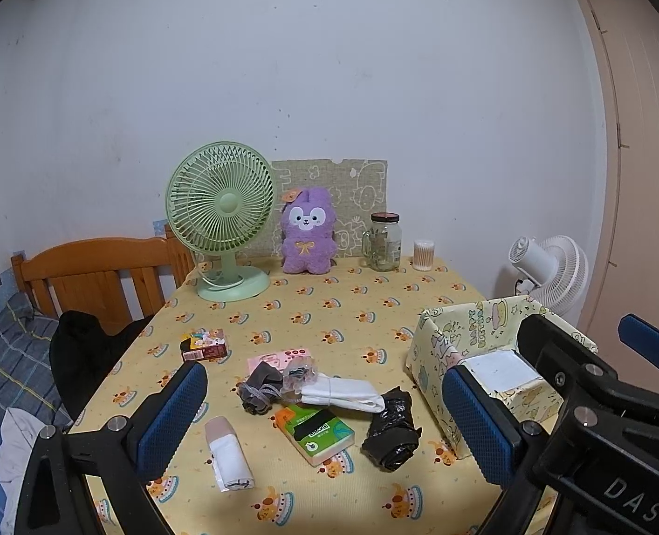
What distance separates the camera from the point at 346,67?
65.7 centimetres

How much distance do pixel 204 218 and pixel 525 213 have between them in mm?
1007

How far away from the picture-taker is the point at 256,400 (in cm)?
29.1

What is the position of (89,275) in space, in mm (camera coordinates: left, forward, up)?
(832, 741, -16)

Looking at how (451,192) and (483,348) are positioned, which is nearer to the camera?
(483,348)

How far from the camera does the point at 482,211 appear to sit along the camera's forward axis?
2.734 ft

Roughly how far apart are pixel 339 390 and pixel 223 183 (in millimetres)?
403

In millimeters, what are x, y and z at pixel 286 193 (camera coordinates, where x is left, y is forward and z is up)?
(116, 756, 203)

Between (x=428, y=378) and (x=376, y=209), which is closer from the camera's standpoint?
(x=428, y=378)

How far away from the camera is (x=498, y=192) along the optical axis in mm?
815

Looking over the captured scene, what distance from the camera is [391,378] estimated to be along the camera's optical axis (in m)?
0.363

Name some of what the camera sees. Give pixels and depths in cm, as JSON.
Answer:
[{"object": "crumpled black plastic bag", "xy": [392, 434], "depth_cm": 23.2}, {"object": "purple plush toy", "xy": [308, 232], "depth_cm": 70.4}, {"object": "green tissue pack", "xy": [315, 433], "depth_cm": 25.2}, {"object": "folded white cloth", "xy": [343, 394], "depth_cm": 27.5}]

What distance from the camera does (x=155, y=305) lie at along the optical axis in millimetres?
810

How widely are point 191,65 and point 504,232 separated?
1131 millimetres

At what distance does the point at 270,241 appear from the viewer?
812 mm

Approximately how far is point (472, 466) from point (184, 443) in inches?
12.45

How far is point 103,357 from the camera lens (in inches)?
26.02

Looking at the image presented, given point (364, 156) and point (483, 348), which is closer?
point (483, 348)
